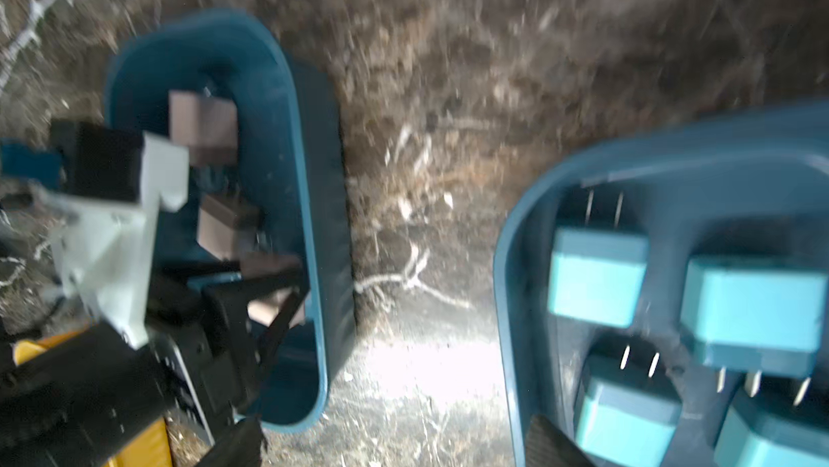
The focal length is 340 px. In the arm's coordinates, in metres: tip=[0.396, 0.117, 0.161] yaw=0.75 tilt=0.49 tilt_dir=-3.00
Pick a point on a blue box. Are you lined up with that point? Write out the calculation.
Blue box: at (788, 442)
Spot straight below the gripper: (477, 278)
Offset right in the image ≈ 0.147 m
Offset up in the image ≈ -0.049 m
Image right, in the arm's axes = (cos(yaw), sin(yaw)) = (cos(0.75), sin(0.75)) = (0.732, 0.682)
Image up, in the arm's axes = (-sin(yaw), cos(yaw)) = (-0.682, 0.732)
Move = offset right × image right + offset up × image up = 0.147 × (0.732, 0.682) + (-0.049) × (-0.682, 0.732) = (0.141, 0.064) m
Goal = tip + move = (0.396, 0.117) + (0.141, 0.064) = (0.537, 0.181) m
Length of the move = √(0.141² + 0.064²) = 0.155 m
Lined up (within 0.02 m)? 0.155 ≥ 0.02, so no
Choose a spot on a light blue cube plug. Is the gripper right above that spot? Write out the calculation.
Light blue cube plug: at (599, 259)
Spot straight below the gripper: (477, 278)
Offset right in the image ≈ 0.063 m
Offset up in the image ≈ 0.026 m
Image right, in the arm's axes = (cos(yaw), sin(yaw)) = (cos(0.75), sin(0.75)) = (0.732, 0.682)
Image up, in the arm's axes = (-sin(yaw), cos(yaw)) = (-0.682, 0.732)
Move = offset right × image right + offset up × image up = 0.063 × (0.732, 0.682) + 0.026 × (-0.682, 0.732) = (0.028, 0.062) m
Goal = tip + move = (0.396, 0.117) + (0.028, 0.062) = (0.424, 0.179) m
Length of the move = √(0.028² + 0.062²) = 0.068 m
Lined up (within 0.02 m)? 0.068 ≥ 0.02, so no
